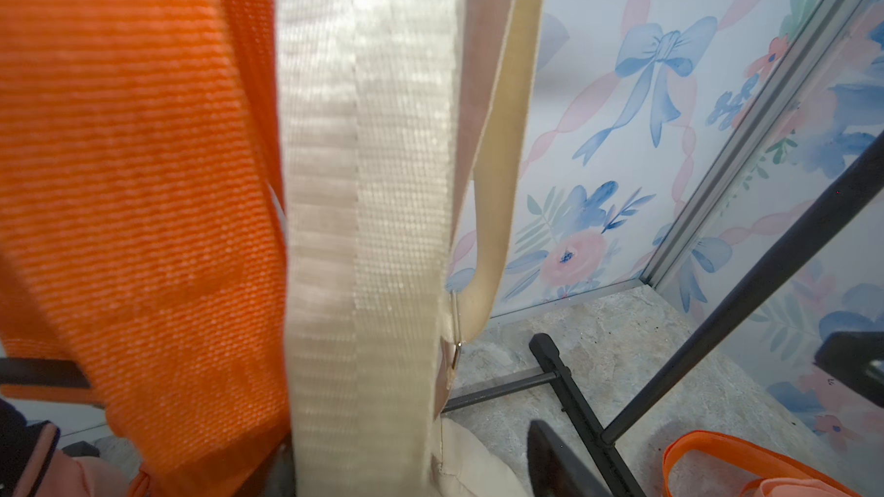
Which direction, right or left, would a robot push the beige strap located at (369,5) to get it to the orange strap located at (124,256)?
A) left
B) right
A

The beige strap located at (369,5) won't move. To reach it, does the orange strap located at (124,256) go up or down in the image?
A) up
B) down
A

